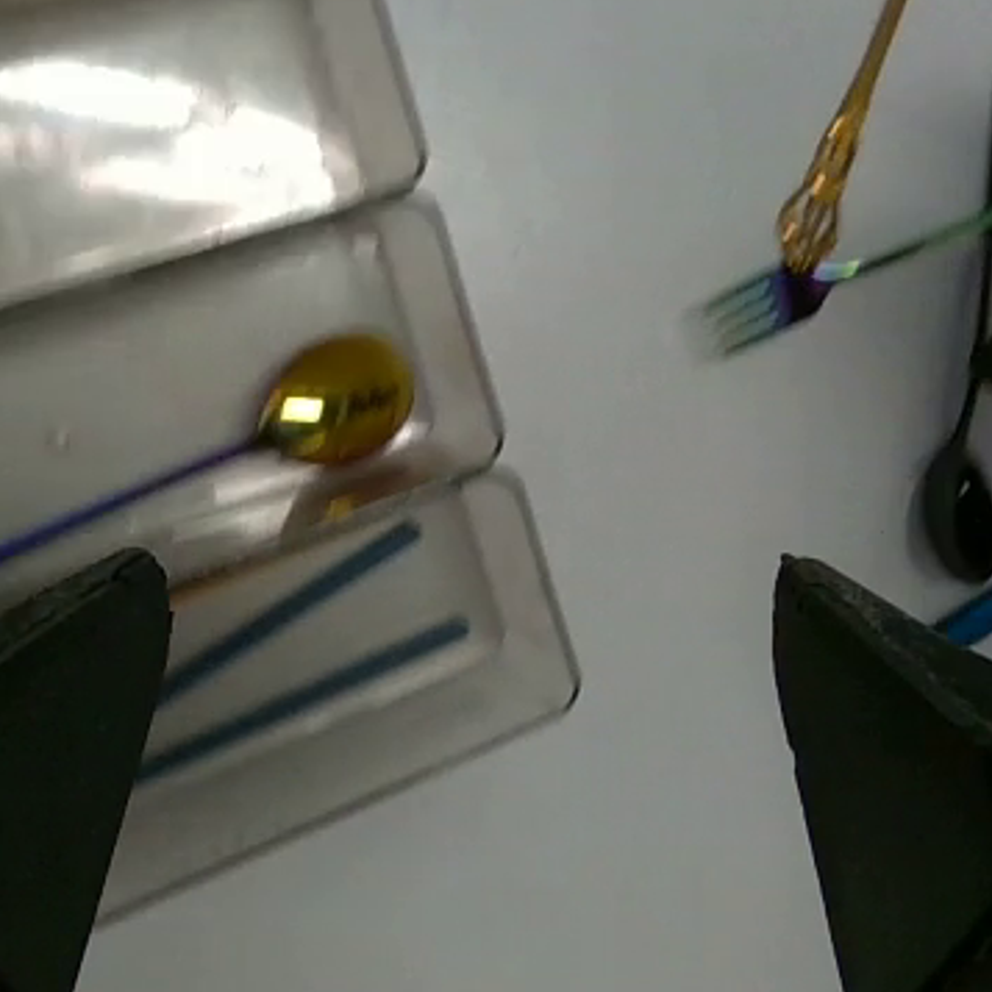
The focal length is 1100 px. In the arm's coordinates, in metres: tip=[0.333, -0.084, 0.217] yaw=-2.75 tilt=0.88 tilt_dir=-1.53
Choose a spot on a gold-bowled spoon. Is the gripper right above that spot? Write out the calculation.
Gold-bowled spoon: at (332, 398)
Where the gripper would land: (236, 459)
Error right in the image ≈ 0.028 m
Error up in the image ≈ 0.020 m
Image right, in the arm's axes = (cos(yaw), sin(yaw)) = (cos(-2.75), sin(-2.75)) = (-0.924, -0.382)
Image up, in the arm's axes = (-sin(yaw), cos(yaw)) = (0.382, -0.924)
Move = error right * image right + error up * image up = 0.028 * (-0.924, -0.382) + 0.020 * (0.382, -0.924) = (-0.018, -0.029) m
Goal = tip + move = (0.333, -0.084) + (-0.018, -0.029) = (0.315, -0.113) m
Length of the move = sqrt((-0.018)^2 + (-0.029)^2) = 0.034 m
Lined up (within 0.02 m)? 0.034 >= 0.02, so no
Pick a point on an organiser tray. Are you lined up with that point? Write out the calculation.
Organiser tray: at (54, 137)
Where the gripper would land: (236, 459)
Error right in the image ≈ -0.051 m
Error up in the image ≈ 0.096 m
Image right, in the arm's axes = (cos(yaw), sin(yaw)) = (cos(-2.75), sin(-2.75)) = (-0.924, -0.382)
Image up, in the arm's axes = (-sin(yaw), cos(yaw)) = (0.382, -0.924)
Move = error right * image right + error up * image up = -0.051 * (-0.924, -0.382) + 0.096 * (0.382, -0.924) = (0.084, -0.069) m
Goal = tip + move = (0.333, -0.084) + (0.084, -0.069) = (0.417, -0.153) m
Length of the move = sqrt(0.084^2 + (-0.069)^2) = 0.109 m
Lined up (within 0.02 m)? 0.109 >= 0.02, so no
